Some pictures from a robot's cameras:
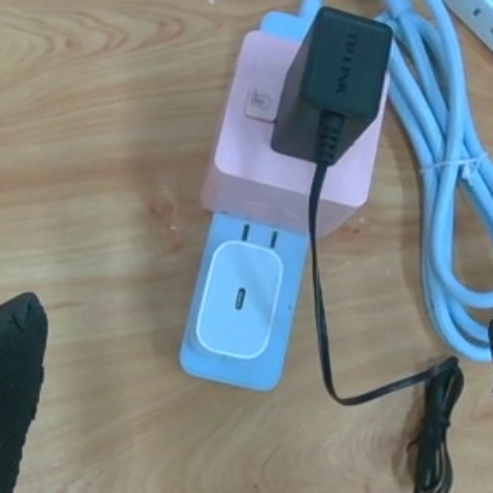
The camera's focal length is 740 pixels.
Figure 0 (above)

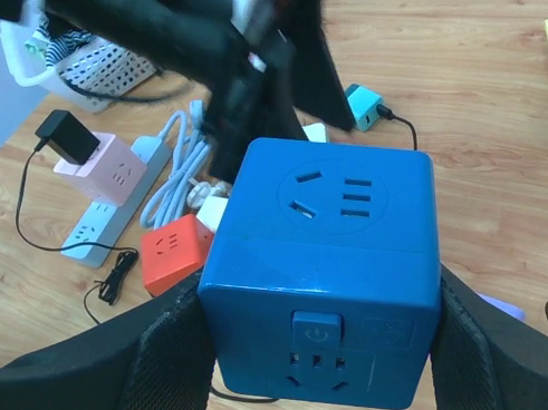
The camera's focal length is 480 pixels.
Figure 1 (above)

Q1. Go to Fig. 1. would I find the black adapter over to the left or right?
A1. left

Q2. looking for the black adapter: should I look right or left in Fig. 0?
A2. right

